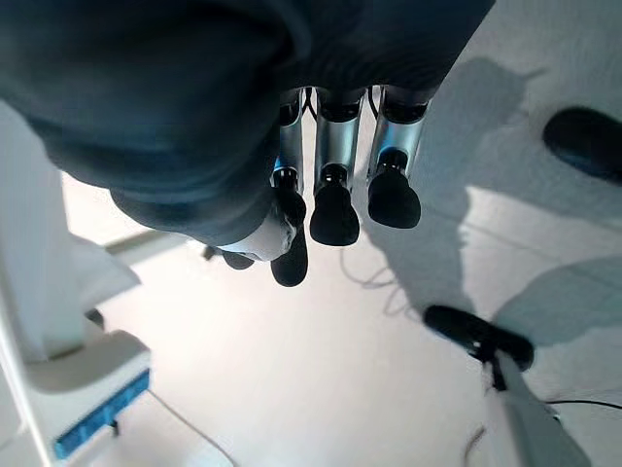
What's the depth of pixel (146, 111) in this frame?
4.6 centimetres
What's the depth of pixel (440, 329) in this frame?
61.3 centimetres
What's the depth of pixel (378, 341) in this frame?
69.6 centimetres
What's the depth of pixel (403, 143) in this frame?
12.7 centimetres
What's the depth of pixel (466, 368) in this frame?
62.9 centimetres
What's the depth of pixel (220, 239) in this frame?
8.3 centimetres
